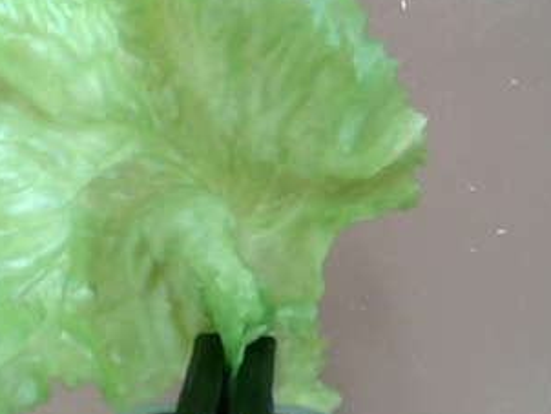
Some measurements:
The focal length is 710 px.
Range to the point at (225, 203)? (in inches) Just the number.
7.0

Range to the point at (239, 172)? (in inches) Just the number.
7.0

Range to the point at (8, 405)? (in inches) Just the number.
7.1

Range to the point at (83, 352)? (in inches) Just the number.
7.1

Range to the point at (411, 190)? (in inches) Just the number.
7.0

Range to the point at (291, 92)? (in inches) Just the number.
7.0

